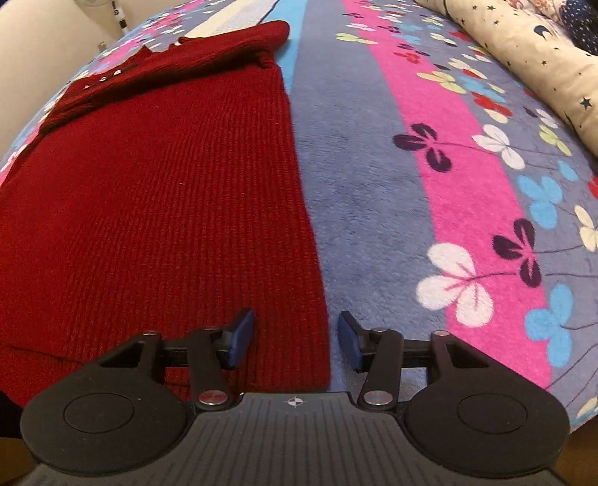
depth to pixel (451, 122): 25.6 cm
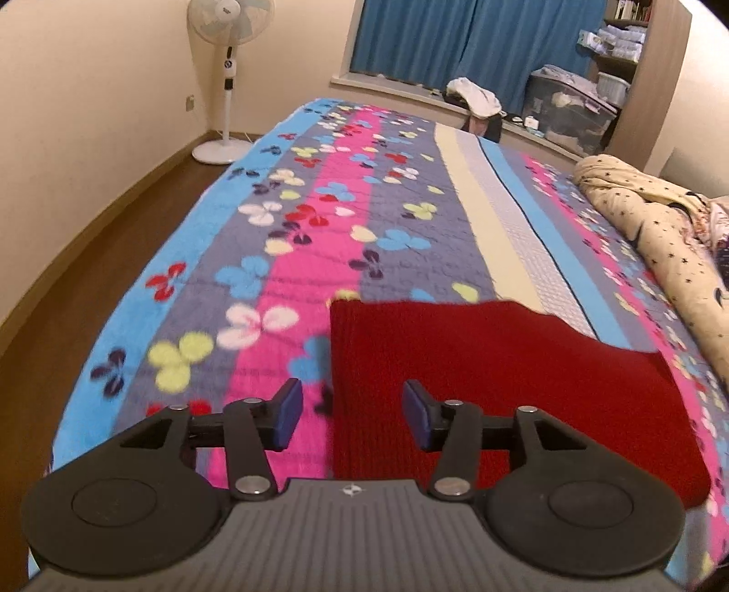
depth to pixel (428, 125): 126.1 cm
